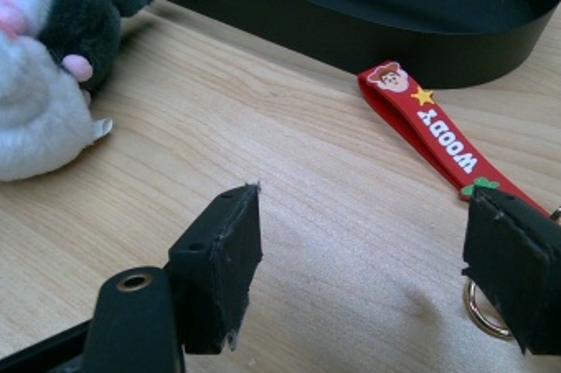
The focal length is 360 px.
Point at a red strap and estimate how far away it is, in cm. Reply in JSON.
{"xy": [400, 99], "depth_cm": 15.2}
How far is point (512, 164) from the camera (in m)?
0.15
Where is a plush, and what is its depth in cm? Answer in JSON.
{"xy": [51, 37], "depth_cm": 13.3}
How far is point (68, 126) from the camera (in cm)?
12.4
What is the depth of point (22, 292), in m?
0.11
